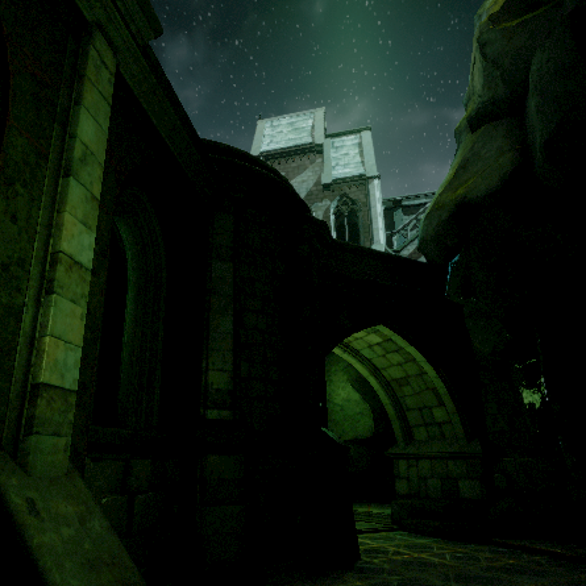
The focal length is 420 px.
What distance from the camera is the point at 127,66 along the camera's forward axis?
549 centimetres

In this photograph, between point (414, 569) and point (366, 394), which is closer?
point (414, 569)

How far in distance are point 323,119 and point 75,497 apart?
34.9m

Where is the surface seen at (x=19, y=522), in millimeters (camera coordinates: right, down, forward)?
(-1936, 1615, 2672)

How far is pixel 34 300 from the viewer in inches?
142

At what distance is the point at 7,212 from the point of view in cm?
349

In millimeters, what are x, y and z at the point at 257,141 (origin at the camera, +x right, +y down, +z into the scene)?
(-2940, -11613, 34050)

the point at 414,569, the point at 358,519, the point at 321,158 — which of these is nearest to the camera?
the point at 414,569

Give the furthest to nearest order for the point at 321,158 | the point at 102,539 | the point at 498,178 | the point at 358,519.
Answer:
the point at 321,158
the point at 358,519
the point at 498,178
the point at 102,539

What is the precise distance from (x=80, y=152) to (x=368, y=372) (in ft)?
42.9

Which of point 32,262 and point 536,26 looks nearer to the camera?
point 32,262

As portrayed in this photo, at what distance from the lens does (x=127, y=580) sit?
120 inches

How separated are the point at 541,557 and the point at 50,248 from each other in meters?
10.2

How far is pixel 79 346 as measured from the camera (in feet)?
12.8

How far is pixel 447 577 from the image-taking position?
6765 millimetres

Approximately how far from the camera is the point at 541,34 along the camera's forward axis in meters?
11.2

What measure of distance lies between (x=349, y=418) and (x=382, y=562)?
8498mm

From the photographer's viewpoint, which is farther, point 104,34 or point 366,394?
point 366,394

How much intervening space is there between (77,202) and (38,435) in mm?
2280

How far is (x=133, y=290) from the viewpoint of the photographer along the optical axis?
22.2 ft

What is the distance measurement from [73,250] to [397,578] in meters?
6.90

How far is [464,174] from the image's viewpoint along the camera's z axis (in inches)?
505

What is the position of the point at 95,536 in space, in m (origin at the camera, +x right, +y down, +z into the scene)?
(-1.62, 2.00, 3.15)
